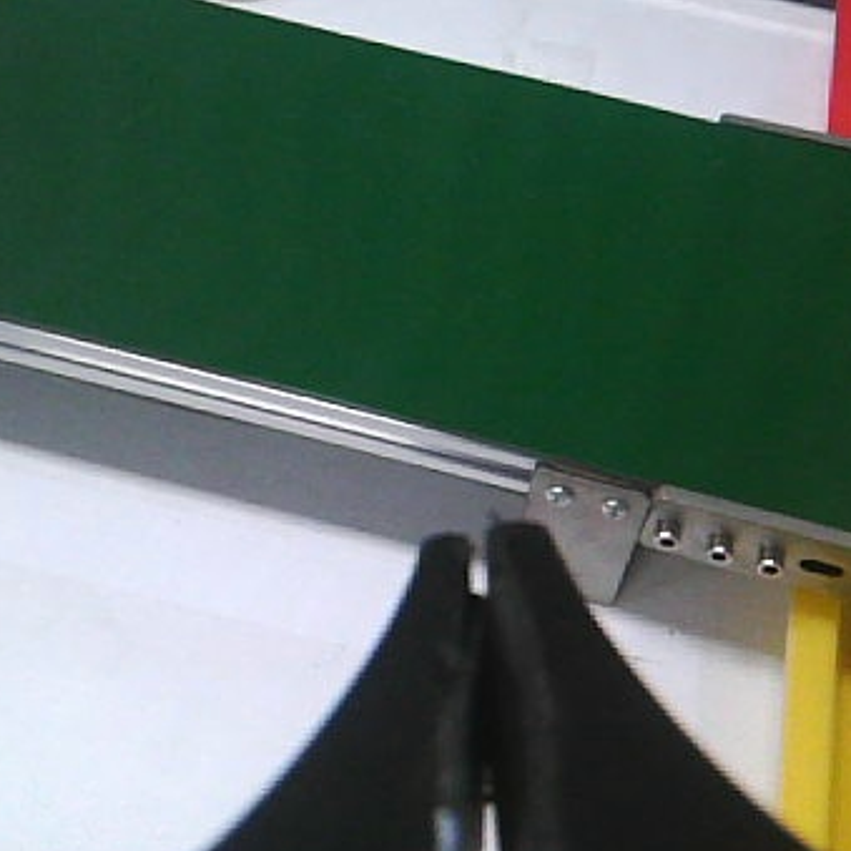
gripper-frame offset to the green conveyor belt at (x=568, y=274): Right: 2.4 cm, down: 5.8 cm, forward: 25.9 cm.
